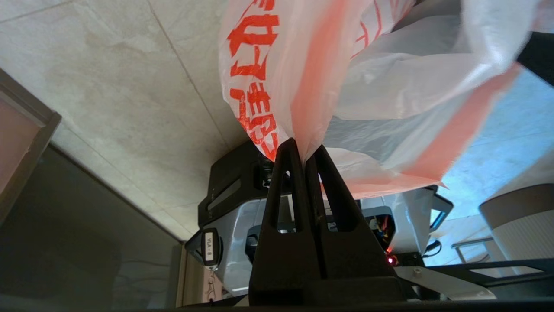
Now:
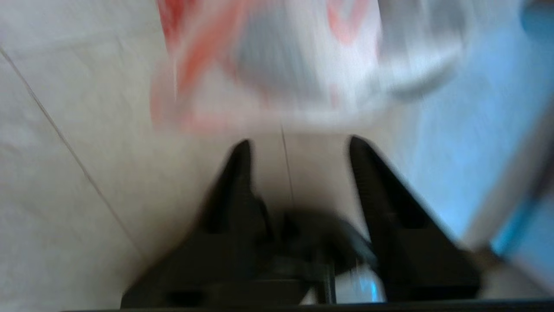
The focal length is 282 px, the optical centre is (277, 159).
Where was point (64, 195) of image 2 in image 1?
[173, 90]
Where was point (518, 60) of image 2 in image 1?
out of view
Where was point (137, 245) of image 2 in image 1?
[222, 133]
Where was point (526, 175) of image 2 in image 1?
out of view
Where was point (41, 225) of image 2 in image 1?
[160, 110]
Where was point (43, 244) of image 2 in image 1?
[161, 123]
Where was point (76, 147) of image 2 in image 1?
[181, 54]
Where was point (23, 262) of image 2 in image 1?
[150, 134]
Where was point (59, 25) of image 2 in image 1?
out of view
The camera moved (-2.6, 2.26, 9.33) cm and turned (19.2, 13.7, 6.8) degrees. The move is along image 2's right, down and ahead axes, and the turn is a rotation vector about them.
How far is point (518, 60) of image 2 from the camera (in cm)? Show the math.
In image 1: out of view, so can't triangulate
Depth ≈ 62.4 cm
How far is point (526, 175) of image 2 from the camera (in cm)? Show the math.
In image 1: out of view, so can't triangulate
Depth ≈ 89.8 cm
